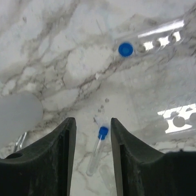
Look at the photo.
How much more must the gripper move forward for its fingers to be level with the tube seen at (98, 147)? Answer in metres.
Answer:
Along where the gripper points, the separation between its tips and the tube seen at (98, 147) is 0.036 m.
